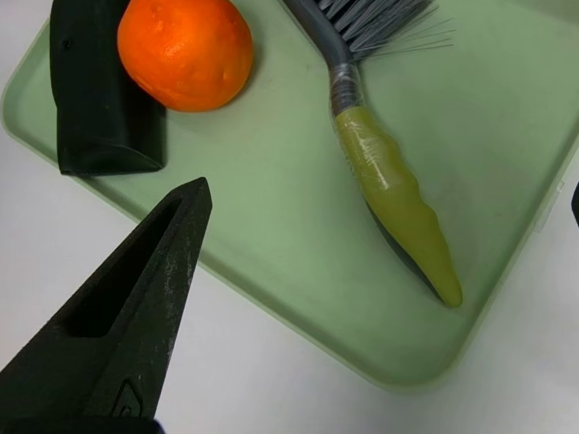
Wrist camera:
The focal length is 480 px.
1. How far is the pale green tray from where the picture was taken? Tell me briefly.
Approximately 268 mm.
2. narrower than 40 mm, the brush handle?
yes
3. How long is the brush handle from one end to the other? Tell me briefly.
Somewhere around 117 mm.
